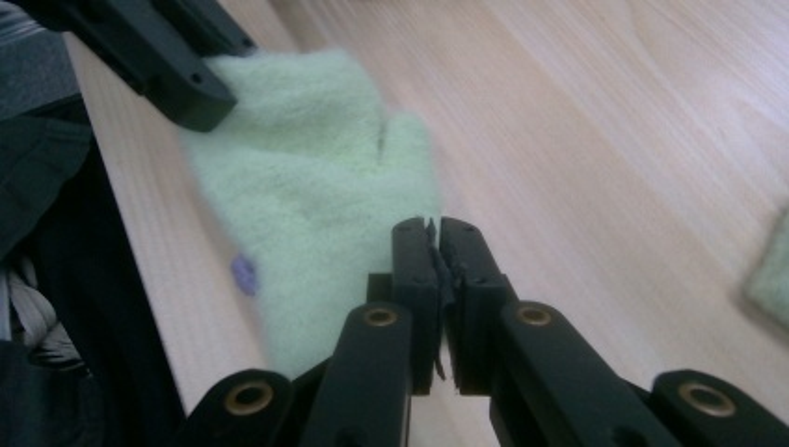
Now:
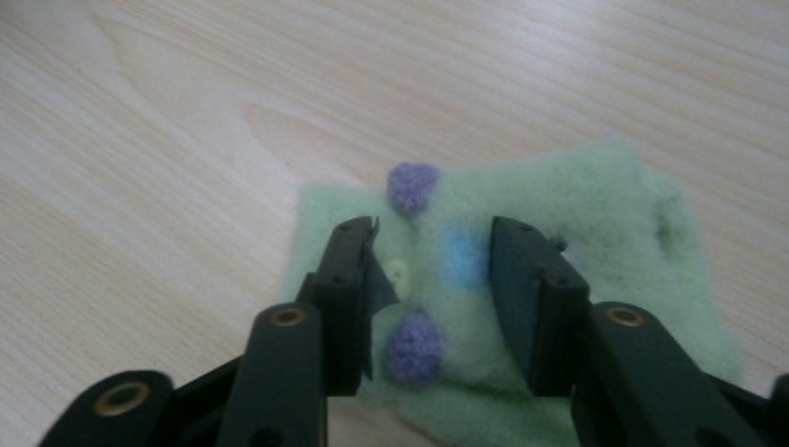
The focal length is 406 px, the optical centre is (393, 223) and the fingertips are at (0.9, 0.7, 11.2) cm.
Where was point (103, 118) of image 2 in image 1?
[620, 62]
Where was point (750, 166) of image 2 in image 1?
out of view
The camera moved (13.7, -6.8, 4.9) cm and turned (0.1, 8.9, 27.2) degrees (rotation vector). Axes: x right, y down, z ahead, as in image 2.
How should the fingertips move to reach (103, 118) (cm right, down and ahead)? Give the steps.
In image 1: (620, 62)
Lens distortion: small
With the camera's turn undone = (620, 62) rotated by (-0.1, -8.9, -27.2) degrees = (455, 4)
Parallax in x = 455 - 103 = 352 px
Pixels from centre = 455 - 393 = 62 px
Depth = (focal length * move right - pixels from centre * move ahead) / parallax = (406 * 13.7 - 62 * 4.9) / 352 = (5562.2 - 303.8) / 352 = 5258.4 / 352 = 14.9 cm
Right of the camera ~ -10.8 cm
Down from the camera ~ -3.9 cm
From the fingertips = (right, down, depth) - fingertips = (-10.8, -3.9, 14.9) - (0.9, 0.7, 11.2) = (-11.7, -4.6, 3.7) cm
Is that point where the fingertips would close? no
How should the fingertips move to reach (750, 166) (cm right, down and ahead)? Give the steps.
In image 1: out of view, so can't triangulate
Depth ~ 13.4 cm
Right of the camera = (x - centre x) * depth / focal length = (750 - 393) * 13.4 / 406 = 11.8 cm
Down from the camera = (y - centre y) * depth / focal length = (166 - 223) * 13.4 / 406 = -1.9 cm
From the fingertips = (right, down, depth) - fingertips = (11.8, -1.9, 13.4) - (0.9, 0.7, 11.2) = (10.9, -2.6, 2.2) cm
Is that point where the fingertips would close? no
